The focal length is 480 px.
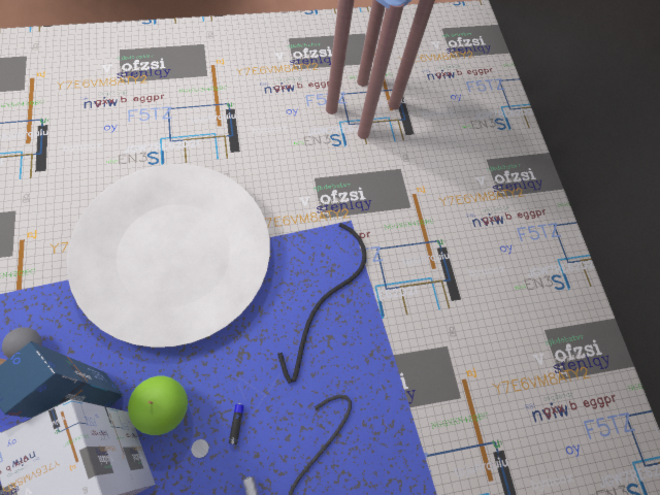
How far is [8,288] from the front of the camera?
0.616 meters

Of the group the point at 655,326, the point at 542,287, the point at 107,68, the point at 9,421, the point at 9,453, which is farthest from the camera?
the point at 107,68

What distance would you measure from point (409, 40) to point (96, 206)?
0.474 m

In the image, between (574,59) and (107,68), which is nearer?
(574,59)

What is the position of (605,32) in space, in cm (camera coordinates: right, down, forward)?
(35.3, -27.5, 62.0)

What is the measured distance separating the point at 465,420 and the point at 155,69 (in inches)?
26.99

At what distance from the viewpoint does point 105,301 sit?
23.84 inches

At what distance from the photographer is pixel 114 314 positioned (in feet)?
1.967

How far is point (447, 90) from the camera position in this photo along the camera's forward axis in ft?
2.624

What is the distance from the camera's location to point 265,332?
621 mm

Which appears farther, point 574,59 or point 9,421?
point 574,59

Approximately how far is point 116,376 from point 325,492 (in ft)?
0.931

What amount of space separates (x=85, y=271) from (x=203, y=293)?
0.493 feet

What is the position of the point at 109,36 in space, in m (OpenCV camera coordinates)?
(-0.356, -0.341, 0.783)

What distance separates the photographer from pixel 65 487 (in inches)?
15.37

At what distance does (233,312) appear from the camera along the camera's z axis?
606 millimetres

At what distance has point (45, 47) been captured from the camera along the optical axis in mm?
764
